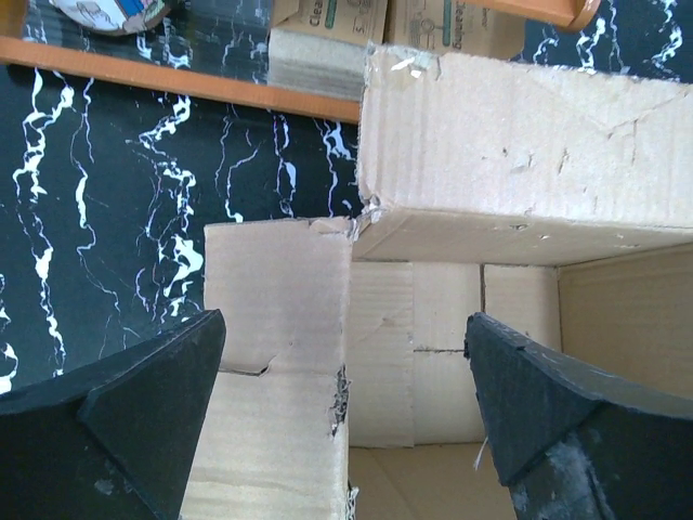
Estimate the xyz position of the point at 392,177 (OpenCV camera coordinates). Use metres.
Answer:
(0.025, -0.049, 0.238)

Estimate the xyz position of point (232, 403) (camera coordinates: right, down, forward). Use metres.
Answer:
(-0.063, 0.076, 0.228)

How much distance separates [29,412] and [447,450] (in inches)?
15.55

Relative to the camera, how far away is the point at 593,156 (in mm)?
257

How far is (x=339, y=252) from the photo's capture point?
233 mm

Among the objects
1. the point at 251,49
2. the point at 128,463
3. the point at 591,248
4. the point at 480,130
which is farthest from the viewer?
the point at 251,49

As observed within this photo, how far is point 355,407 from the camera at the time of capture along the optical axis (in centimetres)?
40.1

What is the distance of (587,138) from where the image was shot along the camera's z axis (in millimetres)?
255

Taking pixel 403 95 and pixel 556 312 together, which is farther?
pixel 556 312

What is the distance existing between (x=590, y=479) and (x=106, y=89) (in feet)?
1.59

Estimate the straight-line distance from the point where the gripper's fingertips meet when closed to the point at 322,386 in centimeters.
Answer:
8.8

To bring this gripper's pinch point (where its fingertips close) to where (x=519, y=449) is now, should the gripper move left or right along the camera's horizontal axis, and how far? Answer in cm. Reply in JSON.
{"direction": "right", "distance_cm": 4.4}

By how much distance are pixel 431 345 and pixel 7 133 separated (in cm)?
45.1

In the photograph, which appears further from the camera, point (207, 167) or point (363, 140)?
point (207, 167)

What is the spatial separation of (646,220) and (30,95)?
1.724 feet

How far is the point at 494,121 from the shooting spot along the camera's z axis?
0.802 ft

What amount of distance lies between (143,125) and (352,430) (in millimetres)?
358

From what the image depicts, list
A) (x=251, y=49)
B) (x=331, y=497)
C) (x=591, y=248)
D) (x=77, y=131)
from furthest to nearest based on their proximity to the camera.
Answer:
(x=251, y=49) → (x=77, y=131) → (x=591, y=248) → (x=331, y=497)

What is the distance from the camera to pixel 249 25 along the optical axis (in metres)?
0.44

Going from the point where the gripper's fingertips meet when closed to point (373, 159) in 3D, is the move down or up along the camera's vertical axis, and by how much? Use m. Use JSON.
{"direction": "up", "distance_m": 0.078}

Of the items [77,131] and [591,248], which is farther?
[77,131]

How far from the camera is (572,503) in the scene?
0.259 feet

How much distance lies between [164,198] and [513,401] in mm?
382

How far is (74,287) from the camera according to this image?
1.250 ft

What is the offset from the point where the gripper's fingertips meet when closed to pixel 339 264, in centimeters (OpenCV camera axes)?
(-0.3, -1.9, 8.3)

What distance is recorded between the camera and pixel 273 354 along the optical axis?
22.7 centimetres

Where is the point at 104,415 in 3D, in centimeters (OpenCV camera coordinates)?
(-4.5, 2.8, 7.7)
